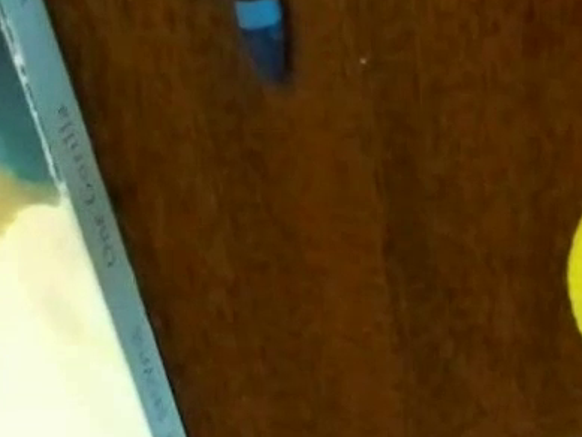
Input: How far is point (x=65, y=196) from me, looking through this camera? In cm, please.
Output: approx. 22.6 centimeters
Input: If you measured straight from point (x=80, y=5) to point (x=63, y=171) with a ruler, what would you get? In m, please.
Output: approx. 0.031 meters
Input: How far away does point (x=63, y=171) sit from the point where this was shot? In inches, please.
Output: approx. 8.8 inches
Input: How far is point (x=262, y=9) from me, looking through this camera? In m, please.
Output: approx. 0.204 meters
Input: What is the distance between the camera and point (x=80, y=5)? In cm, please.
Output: approx. 22.0 centimeters
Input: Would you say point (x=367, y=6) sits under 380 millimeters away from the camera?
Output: yes
